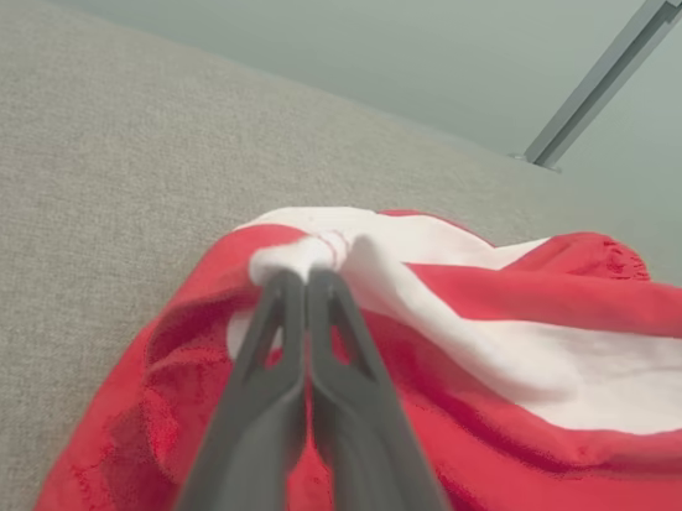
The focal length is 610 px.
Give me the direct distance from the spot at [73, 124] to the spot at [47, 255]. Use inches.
2.9 in

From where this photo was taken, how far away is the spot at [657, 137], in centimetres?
87.6 cm

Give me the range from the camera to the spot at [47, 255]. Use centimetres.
19.0 cm

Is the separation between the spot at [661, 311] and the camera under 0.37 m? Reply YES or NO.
YES

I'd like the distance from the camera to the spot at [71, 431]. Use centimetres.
15.9 cm

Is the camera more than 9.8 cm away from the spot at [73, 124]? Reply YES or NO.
YES

